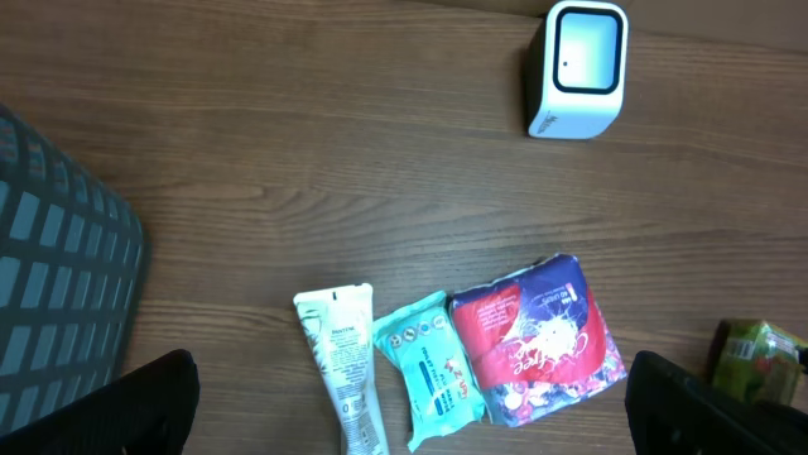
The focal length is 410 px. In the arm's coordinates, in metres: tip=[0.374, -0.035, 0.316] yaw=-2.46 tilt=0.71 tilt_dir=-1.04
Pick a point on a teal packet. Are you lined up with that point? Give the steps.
Teal packet: at (417, 339)
Where the gripper would land if lowered straight down: (364, 340)
Error right in the picture ≈ 0.050 m
Error up in the picture ≈ 0.001 m
Picture right, in the arm's axes = (cos(yaw), sin(yaw)) = (cos(-2.46), sin(-2.46)) = (-0.777, -0.630)
Picture up, in the arm's axes = (-sin(yaw), cos(yaw)) = (0.630, -0.777)
Move = error right × picture right + error up × picture up = 0.050 × (-0.777, -0.630) + 0.001 × (0.630, -0.777) = (-0.038, -0.032) m
New position = tip + move = (0.374, -0.035) + (-0.038, -0.032) = (0.336, -0.067) m
Distance to move = √((-0.038)² + (-0.032)²) = 0.050 m
Lined up (within 0.02 m)? 0.050 ≥ 0.02, so no
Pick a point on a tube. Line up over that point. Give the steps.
Tube: at (335, 310)
Where the gripper would land if lowered straight down: (364, 340)
Error right in the picture ≈ -0.028 m
Error up in the picture ≈ 0.027 m
Picture right, in the arm's axes = (cos(yaw), sin(yaw)) = (cos(-2.46), sin(-2.46)) = (-0.777, -0.630)
Picture up, in the arm's axes = (-sin(yaw), cos(yaw)) = (0.630, -0.777)
Move = error right × picture right + error up × picture up = -0.028 × (-0.777, -0.630) + 0.027 × (0.630, -0.777) = (0.039, -0.003) m
New position = tip + move = (0.374, -0.035) + (0.039, -0.003) = (0.413, -0.038) m
Distance to move = √(0.039² + (-0.003)²) = 0.039 m
Lined up to begin with (within 0.02 m)? 0.039 ≥ 0.02, so no
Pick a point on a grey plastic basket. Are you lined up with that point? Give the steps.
Grey plastic basket: at (73, 247)
Where the gripper would land if lowered straight down: (364, 340)
Error right in the picture ≈ -0.195 m
Error up in the picture ≈ 0.059 m
Picture right, in the arm's axes = (cos(yaw), sin(yaw)) = (cos(-2.46), sin(-2.46)) = (-0.777, -0.630)
Picture up, in the arm's axes = (-sin(yaw), cos(yaw)) = (0.630, -0.777)
Move = error right × picture right + error up × picture up = -0.195 × (-0.777, -0.630) + 0.059 × (0.630, -0.777) = (0.189, 0.077) m
New position = tip + move = (0.374, -0.035) + (0.189, 0.077) = (0.563, 0.042) m
Distance to move = √(0.189² + 0.077²) = 0.204 m
Lined up (within 0.02 m)? 0.204 ≥ 0.02, so no
